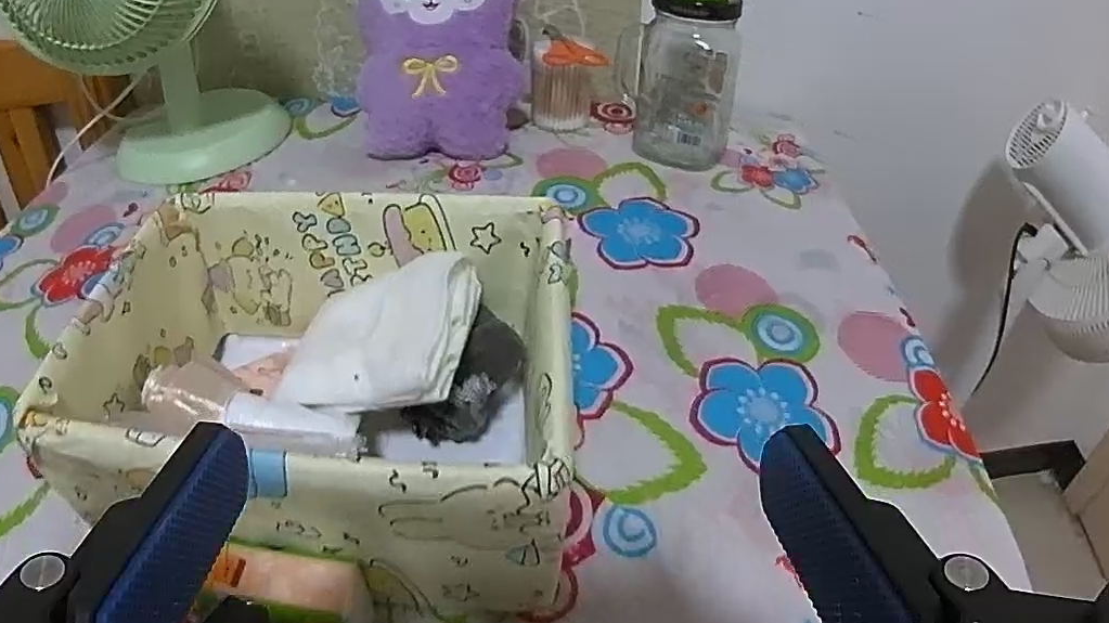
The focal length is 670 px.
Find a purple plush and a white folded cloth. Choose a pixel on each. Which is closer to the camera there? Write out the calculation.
Purple plush: pixel (438, 47), depth ≈ 51.2 cm
White folded cloth: pixel (389, 339), depth ≈ 26.2 cm
Depths: 26.2 < 51.2
Closer to the camera: white folded cloth
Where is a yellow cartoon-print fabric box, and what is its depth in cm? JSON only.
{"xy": [335, 513], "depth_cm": 19.0}
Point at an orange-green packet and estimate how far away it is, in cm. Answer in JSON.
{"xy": [292, 583], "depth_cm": 19.1}
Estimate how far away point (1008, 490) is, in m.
1.005
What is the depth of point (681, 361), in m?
0.350
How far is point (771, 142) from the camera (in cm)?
57.6
